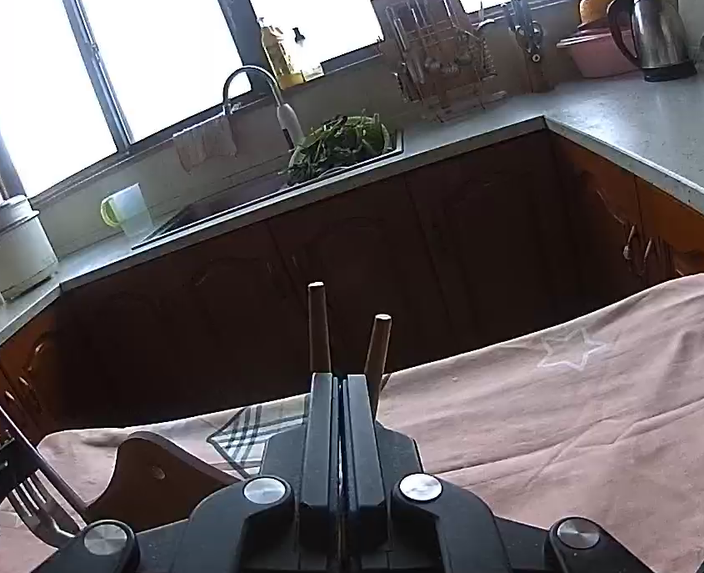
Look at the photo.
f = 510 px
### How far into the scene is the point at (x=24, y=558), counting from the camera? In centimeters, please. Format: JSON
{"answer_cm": 36.5}

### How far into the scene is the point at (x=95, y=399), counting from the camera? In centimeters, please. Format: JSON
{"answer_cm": 140.5}

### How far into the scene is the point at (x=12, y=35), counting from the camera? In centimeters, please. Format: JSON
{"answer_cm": 176.6}

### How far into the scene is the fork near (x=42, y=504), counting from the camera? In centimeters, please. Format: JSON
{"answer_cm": 18.7}

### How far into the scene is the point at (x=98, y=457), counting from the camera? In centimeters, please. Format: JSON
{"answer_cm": 50.8}

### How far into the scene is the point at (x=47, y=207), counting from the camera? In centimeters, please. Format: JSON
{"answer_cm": 193.1}

